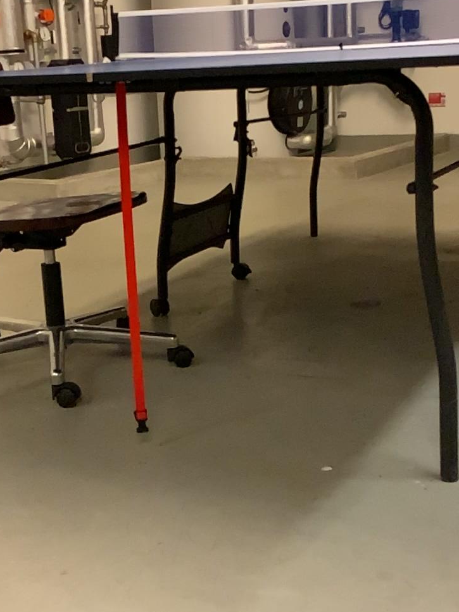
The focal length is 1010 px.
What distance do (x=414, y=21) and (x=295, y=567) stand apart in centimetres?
158

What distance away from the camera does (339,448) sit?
78.5 inches

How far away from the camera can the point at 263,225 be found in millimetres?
4268

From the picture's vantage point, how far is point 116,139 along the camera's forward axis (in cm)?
249

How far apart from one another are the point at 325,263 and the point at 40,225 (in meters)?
1.44

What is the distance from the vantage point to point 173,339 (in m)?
2.75

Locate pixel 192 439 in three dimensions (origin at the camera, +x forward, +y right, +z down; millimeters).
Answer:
(2073, -77, 273)

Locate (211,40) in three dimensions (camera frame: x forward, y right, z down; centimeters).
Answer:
(302, -6, -80)

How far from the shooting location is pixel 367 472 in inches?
74.0

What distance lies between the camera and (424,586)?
1475mm

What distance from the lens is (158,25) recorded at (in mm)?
3162

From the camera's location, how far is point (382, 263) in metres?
3.61

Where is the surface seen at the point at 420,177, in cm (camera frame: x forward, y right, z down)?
(181, 34, -23)

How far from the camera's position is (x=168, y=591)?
149 centimetres
